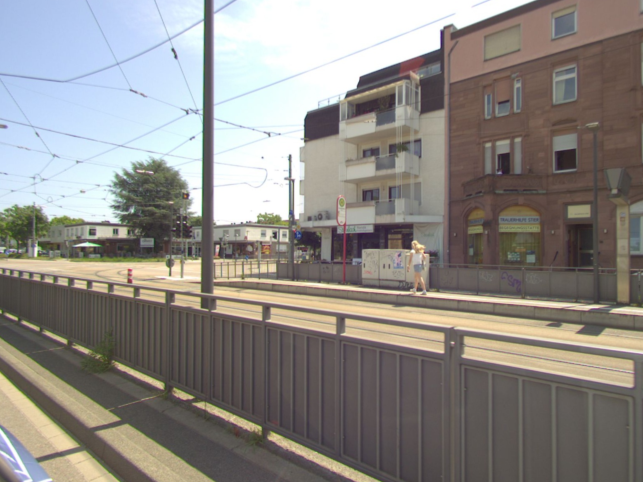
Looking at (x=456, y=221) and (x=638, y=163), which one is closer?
(x=638, y=163)

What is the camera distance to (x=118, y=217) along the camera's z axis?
243ft

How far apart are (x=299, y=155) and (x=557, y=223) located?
21011 millimetres

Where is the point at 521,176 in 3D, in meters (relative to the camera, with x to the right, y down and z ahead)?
(10.34, -3.25, 20.85)

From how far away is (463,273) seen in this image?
13519 mm

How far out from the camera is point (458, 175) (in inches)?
942

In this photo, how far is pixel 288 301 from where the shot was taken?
12.3 m

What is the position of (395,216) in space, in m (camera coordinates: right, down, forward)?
(4.51, -1.47, 24.74)

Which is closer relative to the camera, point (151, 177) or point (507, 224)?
point (507, 224)

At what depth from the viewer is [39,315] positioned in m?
6.93

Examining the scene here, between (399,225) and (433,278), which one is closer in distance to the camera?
(433,278)

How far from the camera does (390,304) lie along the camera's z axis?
11567mm

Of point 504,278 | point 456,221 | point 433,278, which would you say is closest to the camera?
point 504,278

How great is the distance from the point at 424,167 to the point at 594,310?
57.3 feet

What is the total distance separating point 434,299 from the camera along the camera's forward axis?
38.6ft

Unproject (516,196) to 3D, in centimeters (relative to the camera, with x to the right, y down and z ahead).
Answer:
(1000, -224, 2078)

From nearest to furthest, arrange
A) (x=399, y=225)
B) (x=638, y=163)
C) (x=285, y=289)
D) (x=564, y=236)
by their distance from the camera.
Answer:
(x=285, y=289), (x=638, y=163), (x=564, y=236), (x=399, y=225)

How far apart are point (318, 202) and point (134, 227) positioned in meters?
56.1

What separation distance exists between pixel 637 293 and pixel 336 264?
10290mm

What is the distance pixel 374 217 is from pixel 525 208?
8749mm

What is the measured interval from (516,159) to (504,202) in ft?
8.88

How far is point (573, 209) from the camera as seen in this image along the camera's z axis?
19855mm

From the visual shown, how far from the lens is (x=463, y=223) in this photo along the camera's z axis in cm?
2359
